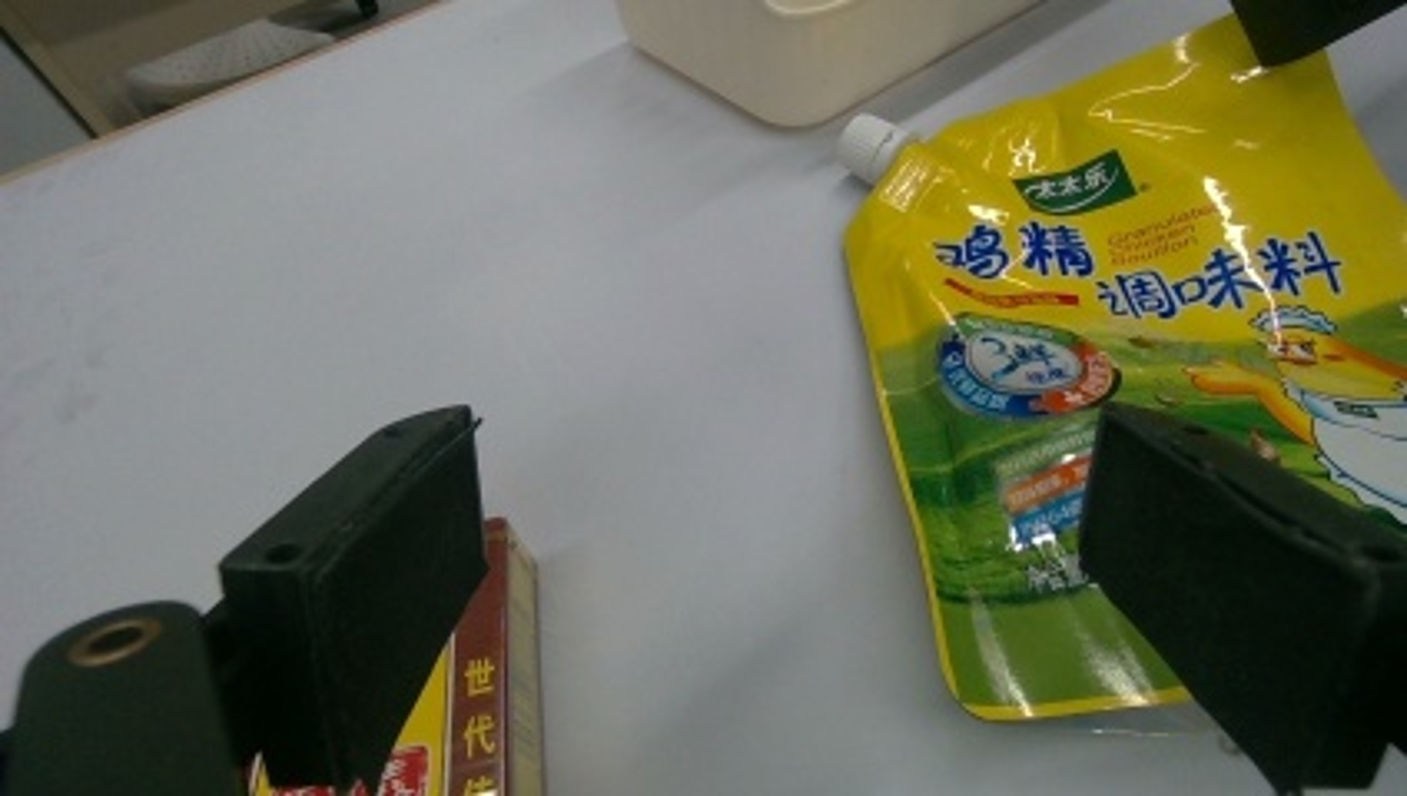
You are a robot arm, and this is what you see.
Approaching the yellow pouch to sweep it apart from the white cap @ [871, 140]: come at it from the right or left, in camera terms?
1. left
2. right
-> 1
Suppose the white cap @ [871, 140] stays put and the yellow pouch gets nudged toward it. Seen from the camera, does the yellow pouch slide left or right?
1. right
2. left
-> 2
